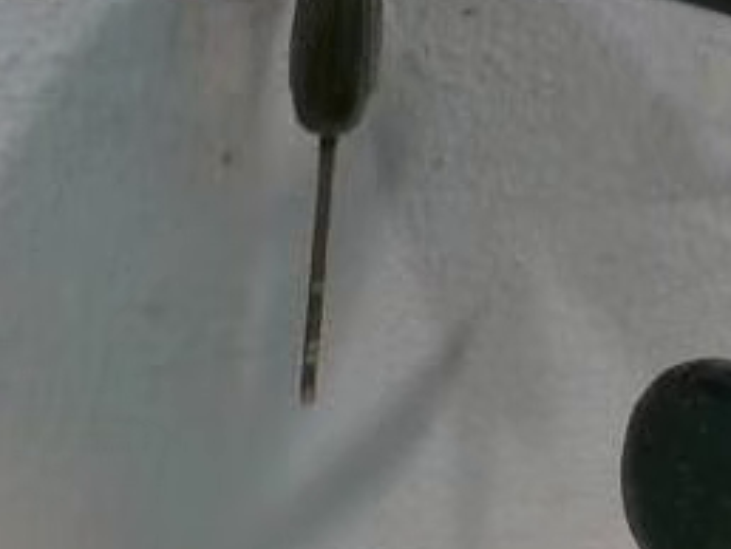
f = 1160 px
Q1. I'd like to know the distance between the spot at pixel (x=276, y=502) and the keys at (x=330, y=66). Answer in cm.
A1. Roughly 10.6 cm.

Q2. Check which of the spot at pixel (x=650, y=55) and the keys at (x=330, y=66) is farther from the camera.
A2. The spot at pixel (x=650, y=55) lies farther out.

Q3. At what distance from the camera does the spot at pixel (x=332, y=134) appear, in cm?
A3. Around 20.2 cm.

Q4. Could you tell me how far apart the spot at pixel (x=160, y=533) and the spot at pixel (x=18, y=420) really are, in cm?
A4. That's roughly 4.7 cm.

